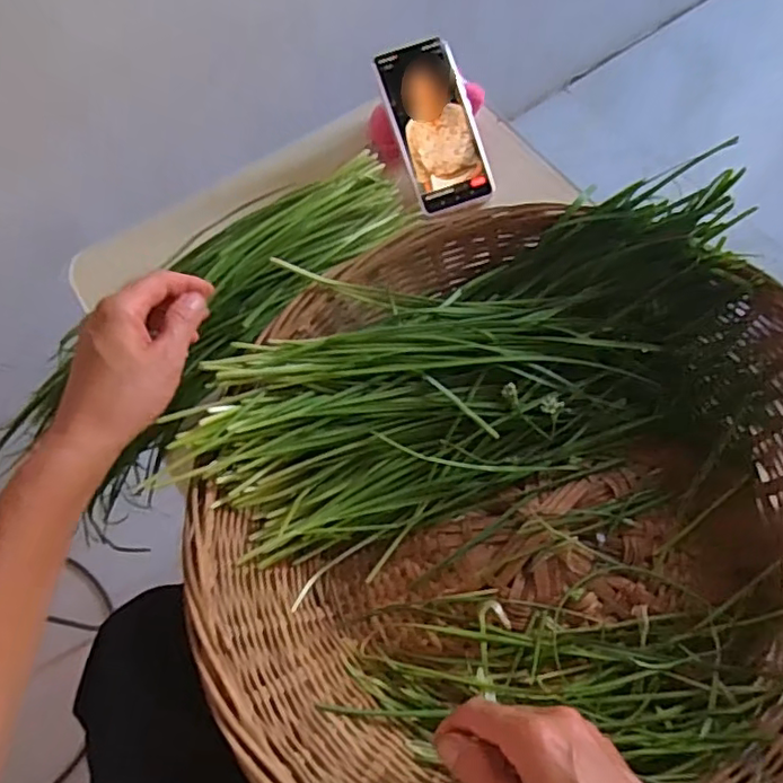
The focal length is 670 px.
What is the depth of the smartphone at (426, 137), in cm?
66.8
